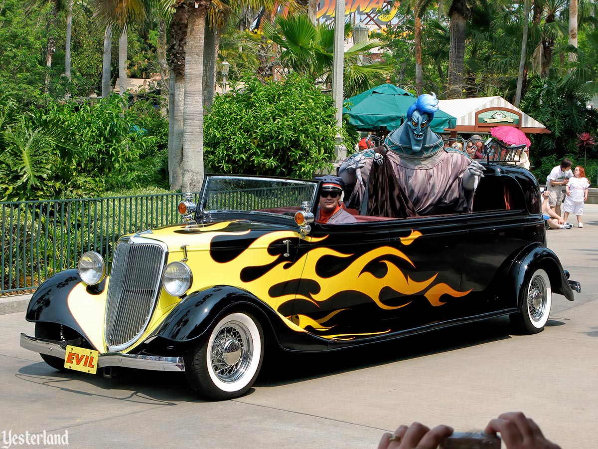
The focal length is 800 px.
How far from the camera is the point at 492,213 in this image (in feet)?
26.9

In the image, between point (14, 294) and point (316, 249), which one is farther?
point (14, 294)

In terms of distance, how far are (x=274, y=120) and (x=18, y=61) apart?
76.6ft

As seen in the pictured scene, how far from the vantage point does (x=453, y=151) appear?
8758mm

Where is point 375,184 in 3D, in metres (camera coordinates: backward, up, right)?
(-8.34, 0.42, 0.79)

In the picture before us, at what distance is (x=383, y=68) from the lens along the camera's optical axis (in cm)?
2125

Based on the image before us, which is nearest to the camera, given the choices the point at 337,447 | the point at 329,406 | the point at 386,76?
the point at 337,447

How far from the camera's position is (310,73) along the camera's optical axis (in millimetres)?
20000

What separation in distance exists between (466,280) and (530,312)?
110 cm

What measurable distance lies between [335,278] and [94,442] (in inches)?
99.4

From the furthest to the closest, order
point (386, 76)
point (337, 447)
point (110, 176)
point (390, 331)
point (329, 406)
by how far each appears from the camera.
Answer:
1. point (386, 76)
2. point (110, 176)
3. point (390, 331)
4. point (329, 406)
5. point (337, 447)

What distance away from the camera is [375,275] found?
702 centimetres

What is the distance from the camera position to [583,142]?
32.2 meters

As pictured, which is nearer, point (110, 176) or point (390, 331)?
point (390, 331)

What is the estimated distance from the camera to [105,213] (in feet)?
35.4

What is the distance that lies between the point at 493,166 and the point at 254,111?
7933 mm

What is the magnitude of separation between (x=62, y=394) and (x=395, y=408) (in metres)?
2.52

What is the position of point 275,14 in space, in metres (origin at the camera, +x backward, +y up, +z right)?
(-22.41, 5.85, -0.65)

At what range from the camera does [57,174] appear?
11578 mm

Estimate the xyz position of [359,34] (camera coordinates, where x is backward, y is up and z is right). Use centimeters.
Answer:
(-2202, 520, 166)

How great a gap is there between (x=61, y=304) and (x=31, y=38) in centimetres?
3163

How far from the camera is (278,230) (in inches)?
256

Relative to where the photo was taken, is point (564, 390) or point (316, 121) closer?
point (564, 390)
